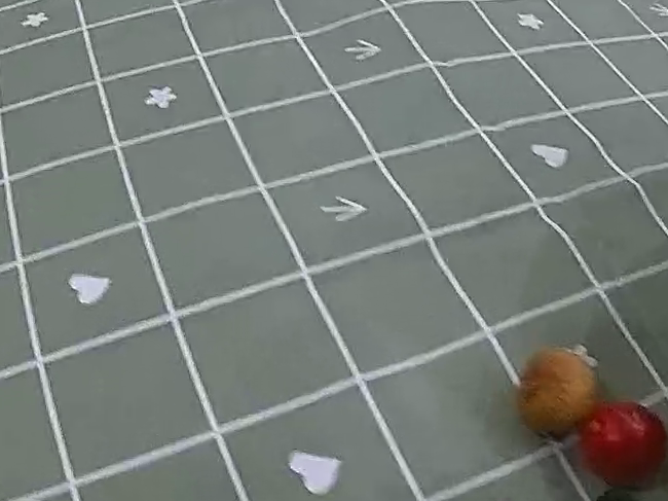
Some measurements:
the green checked cloth distance from lens ... 0.310 m.
width of the brown fruit @ <557, 390> in scene ... 0.027 m.
estimated 3D distance, the red fruit @ <624, 444> to the green checked cloth @ <231, 120> ... 0.207 m.
